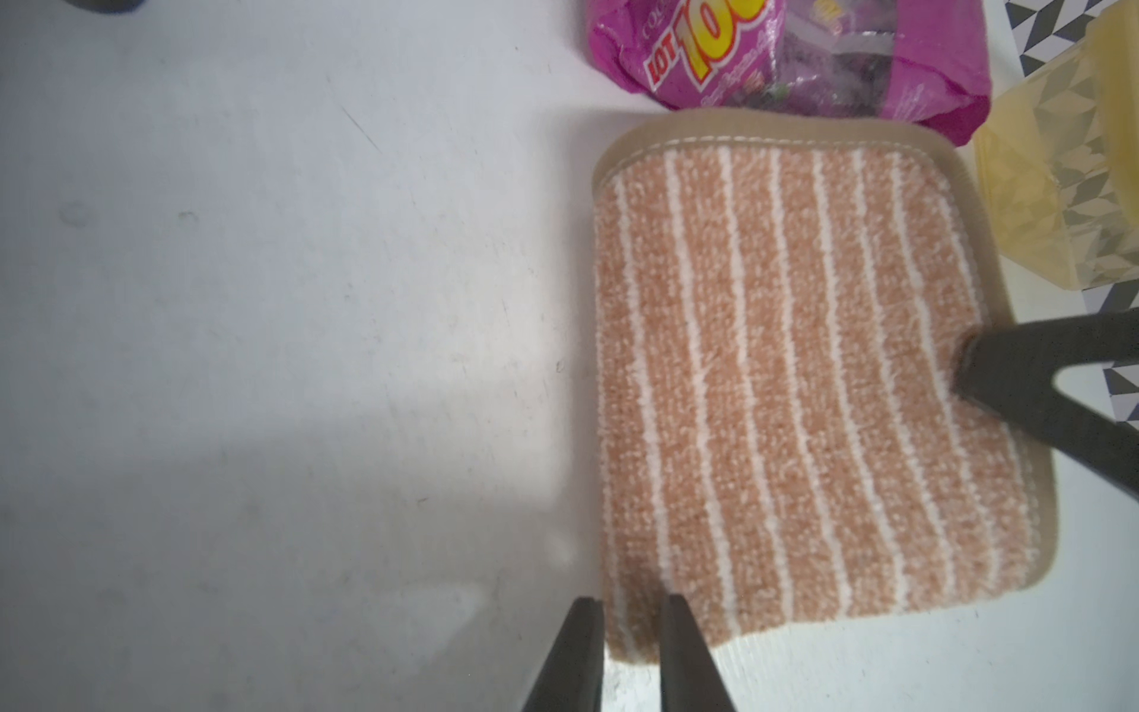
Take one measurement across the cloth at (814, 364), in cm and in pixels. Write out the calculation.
Physical size ≈ 12.6 cm
Edge pixels: (796, 117), (834, 618)
Apparent size = √((834 - 796)² + (618 - 117)²) = 502 px
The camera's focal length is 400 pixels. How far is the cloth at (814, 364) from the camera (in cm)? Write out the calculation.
Distance = focal length · physical size / apparent size = 400 · 12.6 / 502 = 10.0 cm
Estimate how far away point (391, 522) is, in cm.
9.7
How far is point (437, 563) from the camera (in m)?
0.100
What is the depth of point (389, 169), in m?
0.109
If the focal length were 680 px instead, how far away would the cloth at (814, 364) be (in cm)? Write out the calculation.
Distance = focal length · physical size / apparent size = 680 · 12.6 / 502 = 17.1 cm
